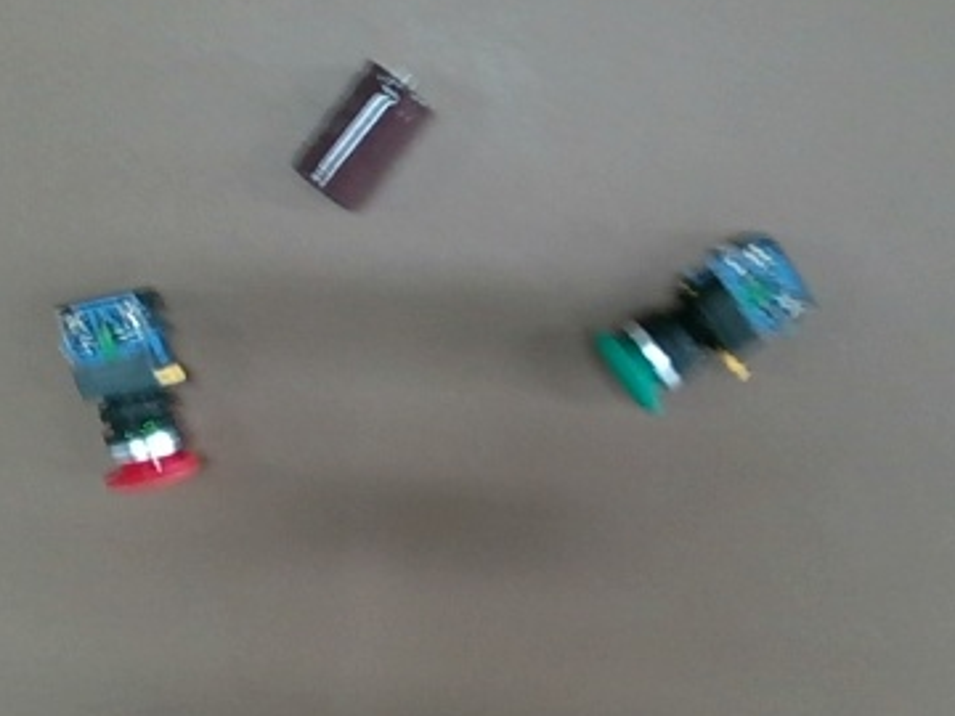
Would you mind estimating how wide the dark little can @ (380, 115) is? 3 cm.
How long is the dark little can @ (380, 115) physically? 5 cm.
